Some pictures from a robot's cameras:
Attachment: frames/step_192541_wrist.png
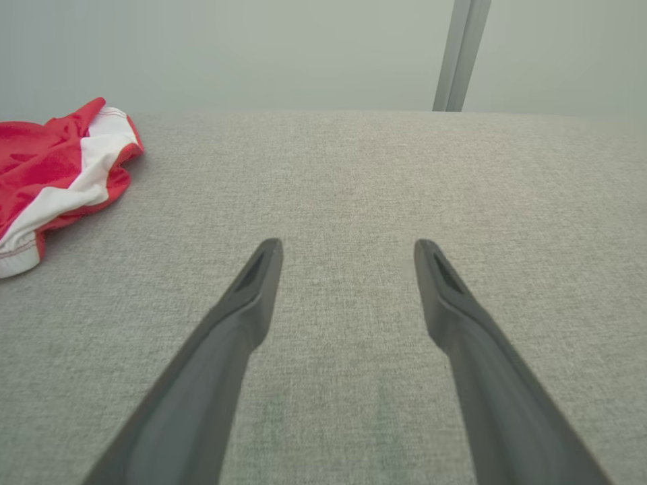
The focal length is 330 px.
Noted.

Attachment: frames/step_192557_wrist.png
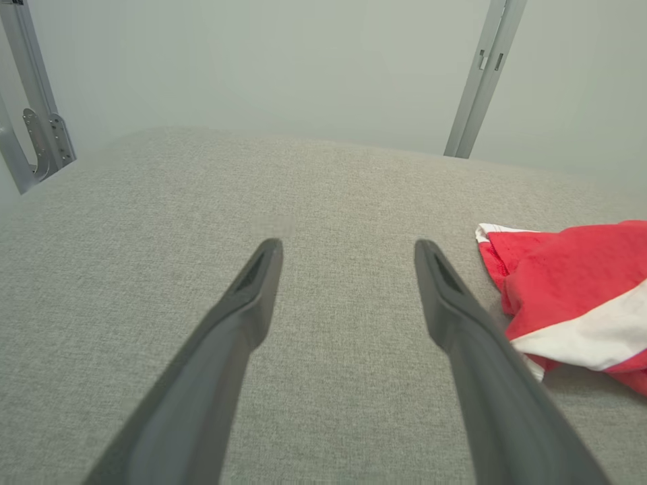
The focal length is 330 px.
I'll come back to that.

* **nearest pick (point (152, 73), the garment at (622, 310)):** The garment at (622, 310).
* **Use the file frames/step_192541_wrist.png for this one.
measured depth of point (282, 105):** 67.9 cm.
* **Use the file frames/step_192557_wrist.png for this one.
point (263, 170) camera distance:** 36.5 cm.
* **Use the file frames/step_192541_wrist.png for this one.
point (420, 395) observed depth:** 14.6 cm.
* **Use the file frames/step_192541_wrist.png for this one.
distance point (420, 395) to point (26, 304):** 20.8 cm.
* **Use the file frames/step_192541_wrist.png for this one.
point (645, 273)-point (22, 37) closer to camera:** Point (645, 273).
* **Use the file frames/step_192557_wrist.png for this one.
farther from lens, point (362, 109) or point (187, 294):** Point (362, 109).
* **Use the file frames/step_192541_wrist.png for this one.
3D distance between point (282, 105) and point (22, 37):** 46.3 cm.
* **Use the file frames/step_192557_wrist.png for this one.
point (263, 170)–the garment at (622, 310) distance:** 32.8 cm.
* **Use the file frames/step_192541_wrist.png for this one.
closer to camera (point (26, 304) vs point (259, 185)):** Point (26, 304).
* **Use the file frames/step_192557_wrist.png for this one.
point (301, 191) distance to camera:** 33.7 cm.
